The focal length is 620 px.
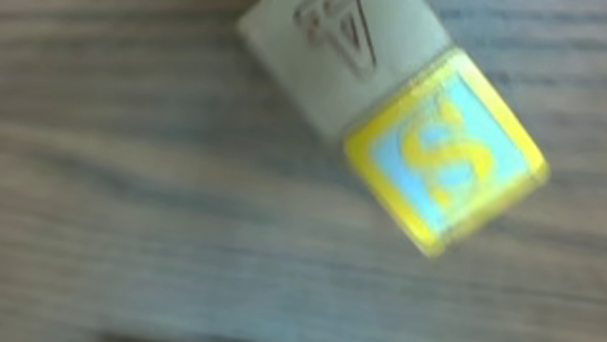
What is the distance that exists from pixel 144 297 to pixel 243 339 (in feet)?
0.097

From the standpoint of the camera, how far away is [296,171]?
0.155m

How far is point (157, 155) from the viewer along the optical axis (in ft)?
0.511

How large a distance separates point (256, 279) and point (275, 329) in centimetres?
1.5

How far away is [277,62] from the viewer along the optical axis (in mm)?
120

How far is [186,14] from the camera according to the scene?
0.486 ft

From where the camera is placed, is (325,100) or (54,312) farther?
(54,312)

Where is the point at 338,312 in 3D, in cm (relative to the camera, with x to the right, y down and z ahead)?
(0.9, 3.8, 16.3)

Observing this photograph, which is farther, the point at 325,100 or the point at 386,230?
the point at 386,230

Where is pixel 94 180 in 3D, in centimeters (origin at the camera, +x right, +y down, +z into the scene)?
(-5.4, 0.3, 15.8)

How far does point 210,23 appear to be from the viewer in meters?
0.148

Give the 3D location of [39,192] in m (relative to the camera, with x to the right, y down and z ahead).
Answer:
(-0.070, 0.006, 0.159)

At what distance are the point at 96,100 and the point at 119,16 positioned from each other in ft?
0.070

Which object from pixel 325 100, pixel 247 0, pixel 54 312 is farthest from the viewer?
pixel 54 312

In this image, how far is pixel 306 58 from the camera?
12.0cm

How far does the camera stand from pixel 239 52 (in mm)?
150

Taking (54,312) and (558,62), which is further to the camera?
(54,312)

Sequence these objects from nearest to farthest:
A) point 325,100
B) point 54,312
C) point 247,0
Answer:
point 325,100, point 247,0, point 54,312

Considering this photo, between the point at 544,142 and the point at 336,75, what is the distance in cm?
6.1

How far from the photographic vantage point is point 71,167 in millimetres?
157

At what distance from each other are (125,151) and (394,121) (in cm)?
7.2

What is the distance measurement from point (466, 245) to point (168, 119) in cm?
8.1

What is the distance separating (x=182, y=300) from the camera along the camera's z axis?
164 millimetres
